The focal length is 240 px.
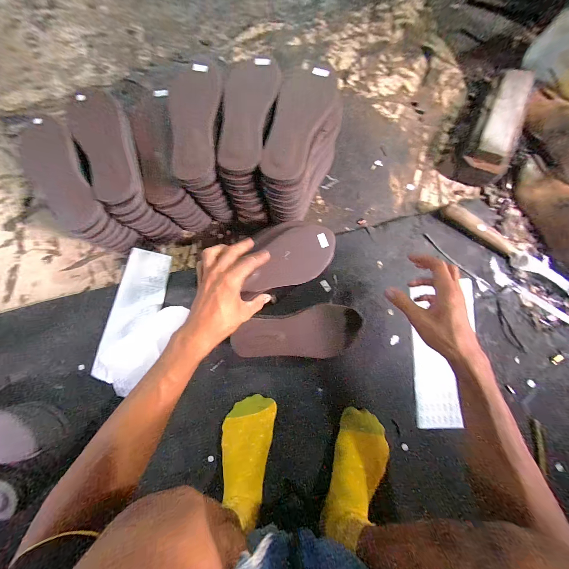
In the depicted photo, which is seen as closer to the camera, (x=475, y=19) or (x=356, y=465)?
(x=356, y=465)

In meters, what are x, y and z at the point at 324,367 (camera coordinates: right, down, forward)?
(0.084, 0.176, 0.510)

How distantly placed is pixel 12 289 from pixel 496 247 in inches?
41.54

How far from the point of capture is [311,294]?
1.685ft

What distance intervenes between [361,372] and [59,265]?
0.720 meters

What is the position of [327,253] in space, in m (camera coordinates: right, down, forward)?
(0.077, -0.056, 0.435)

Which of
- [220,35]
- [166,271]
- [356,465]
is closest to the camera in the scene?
[356,465]

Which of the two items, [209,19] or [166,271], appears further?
[209,19]

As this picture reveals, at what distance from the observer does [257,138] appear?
398 millimetres

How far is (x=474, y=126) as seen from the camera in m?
0.487

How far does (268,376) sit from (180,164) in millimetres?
431

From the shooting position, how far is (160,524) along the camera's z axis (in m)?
0.156

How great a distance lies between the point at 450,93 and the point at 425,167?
0.184 meters

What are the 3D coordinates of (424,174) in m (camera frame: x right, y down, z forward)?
(0.303, -0.238, 0.522)

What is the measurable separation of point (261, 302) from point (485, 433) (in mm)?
346

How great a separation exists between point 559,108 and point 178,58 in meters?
0.869

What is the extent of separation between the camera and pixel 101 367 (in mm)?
504

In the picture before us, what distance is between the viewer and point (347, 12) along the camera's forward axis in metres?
0.580

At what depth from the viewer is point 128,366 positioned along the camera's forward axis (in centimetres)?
51.1

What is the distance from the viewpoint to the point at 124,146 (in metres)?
0.417

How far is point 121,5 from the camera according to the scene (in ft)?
2.055

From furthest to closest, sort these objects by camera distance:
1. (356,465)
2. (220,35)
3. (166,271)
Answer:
(220,35) > (166,271) > (356,465)

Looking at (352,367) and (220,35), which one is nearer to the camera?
(352,367)
